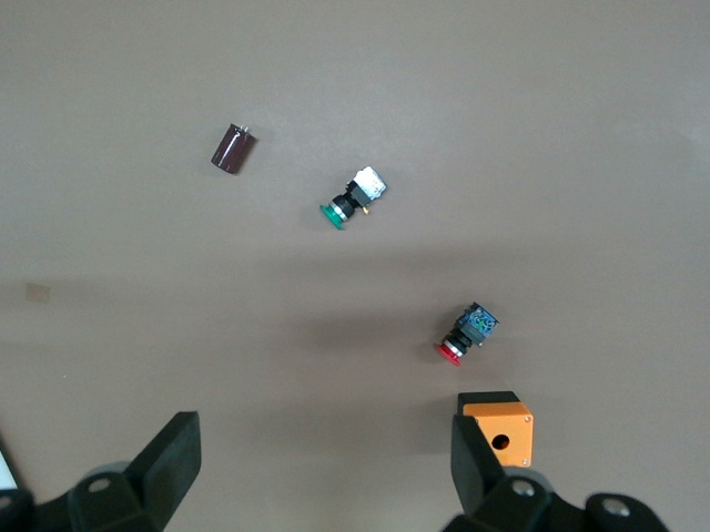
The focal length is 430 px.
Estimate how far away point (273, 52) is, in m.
0.496
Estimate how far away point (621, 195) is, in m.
0.529
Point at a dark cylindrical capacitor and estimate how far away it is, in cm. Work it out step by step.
Position in the image: (233, 150)
Edges: (223, 168), (245, 128)
Span in the image = √((245 - 223)² + (168 - 128)²) = 46 px
Actual span ≈ 5.3 cm
Distance from the camera = focal length · actual span / span in the image = 430 · 5.3 / 46 = 49.5 cm
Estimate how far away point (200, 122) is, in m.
0.509
